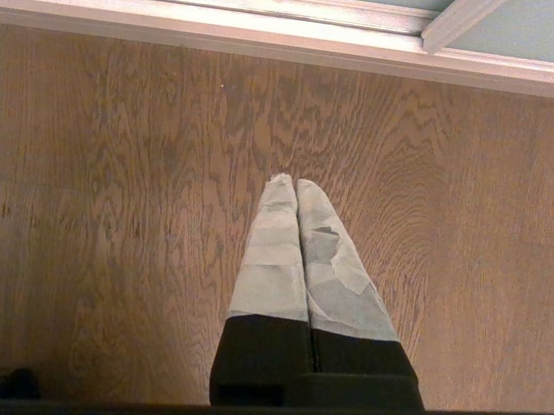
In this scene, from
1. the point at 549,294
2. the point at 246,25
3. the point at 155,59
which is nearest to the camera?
the point at 246,25

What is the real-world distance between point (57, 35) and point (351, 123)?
435 mm

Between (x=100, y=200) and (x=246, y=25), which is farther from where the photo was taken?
(x=100, y=200)

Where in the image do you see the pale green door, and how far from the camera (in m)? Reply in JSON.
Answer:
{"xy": [545, 31], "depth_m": 0.416}

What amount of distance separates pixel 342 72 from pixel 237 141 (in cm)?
18.0

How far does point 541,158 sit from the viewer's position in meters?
0.59

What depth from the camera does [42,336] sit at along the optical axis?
0.55 metres

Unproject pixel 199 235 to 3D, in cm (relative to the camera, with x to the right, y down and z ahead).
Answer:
(-11.3, 4.1, 55.4)

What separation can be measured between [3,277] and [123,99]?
31.4cm

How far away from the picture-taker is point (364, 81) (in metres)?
0.56

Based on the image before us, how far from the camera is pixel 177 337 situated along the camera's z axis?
56.1 cm

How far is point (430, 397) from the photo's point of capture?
592mm

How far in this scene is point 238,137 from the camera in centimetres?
55.0

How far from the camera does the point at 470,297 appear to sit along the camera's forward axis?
1.944 ft

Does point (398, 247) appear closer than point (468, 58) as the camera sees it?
No

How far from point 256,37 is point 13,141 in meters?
0.37

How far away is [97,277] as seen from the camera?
54.6cm

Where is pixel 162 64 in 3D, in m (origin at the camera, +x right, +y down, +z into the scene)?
(-0.163, -0.203, 0.536)
